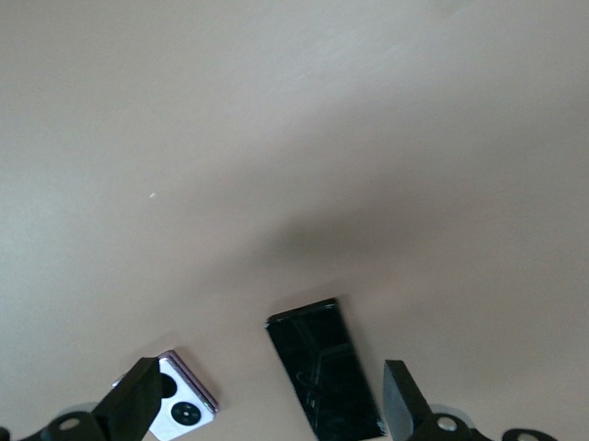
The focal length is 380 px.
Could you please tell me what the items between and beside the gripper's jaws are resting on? A plain beige surface
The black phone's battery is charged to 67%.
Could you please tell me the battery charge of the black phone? The black phone's battery is charged to 67%.
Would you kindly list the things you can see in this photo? A black phone, a pale phone with dark camera lenses, gripper jaws, a beige surface
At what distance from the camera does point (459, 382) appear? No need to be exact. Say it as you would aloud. Thirty-six centimetres.
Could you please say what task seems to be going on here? Possibly picking up a phone with the gripper
